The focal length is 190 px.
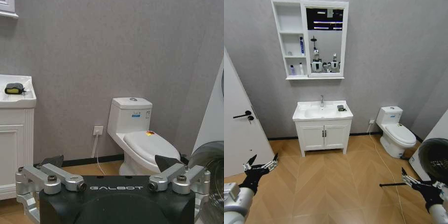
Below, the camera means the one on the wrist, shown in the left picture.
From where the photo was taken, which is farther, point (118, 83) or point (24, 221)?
point (118, 83)

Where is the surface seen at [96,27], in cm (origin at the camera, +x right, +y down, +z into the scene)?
(-11.8, -63.4, 144.5)

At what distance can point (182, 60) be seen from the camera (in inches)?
74.89

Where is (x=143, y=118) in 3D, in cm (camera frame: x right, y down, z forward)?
(27.5, 6.3, 171.0)

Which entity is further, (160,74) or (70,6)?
(160,74)

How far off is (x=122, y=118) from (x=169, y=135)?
828 mm

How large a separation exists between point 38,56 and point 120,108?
28.78 inches

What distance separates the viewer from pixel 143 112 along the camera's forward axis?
1.69 meters

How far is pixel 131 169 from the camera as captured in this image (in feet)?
5.13

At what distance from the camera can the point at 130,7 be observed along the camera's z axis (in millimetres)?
1506

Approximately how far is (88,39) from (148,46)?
0.54 meters

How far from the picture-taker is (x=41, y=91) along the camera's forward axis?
143.5 centimetres

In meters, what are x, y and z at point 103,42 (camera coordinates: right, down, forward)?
(-0.069, -0.544, 1.507)

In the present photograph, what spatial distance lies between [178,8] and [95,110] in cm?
112.4

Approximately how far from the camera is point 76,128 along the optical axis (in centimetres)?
167.2

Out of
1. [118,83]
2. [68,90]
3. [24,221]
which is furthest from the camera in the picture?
[118,83]

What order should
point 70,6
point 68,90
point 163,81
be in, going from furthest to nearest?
point 163,81 → point 68,90 → point 70,6

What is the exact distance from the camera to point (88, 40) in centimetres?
145.4

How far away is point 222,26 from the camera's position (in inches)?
69.65

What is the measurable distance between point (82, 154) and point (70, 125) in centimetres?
33.3

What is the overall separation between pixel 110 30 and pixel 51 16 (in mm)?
452

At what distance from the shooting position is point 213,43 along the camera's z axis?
1842 millimetres
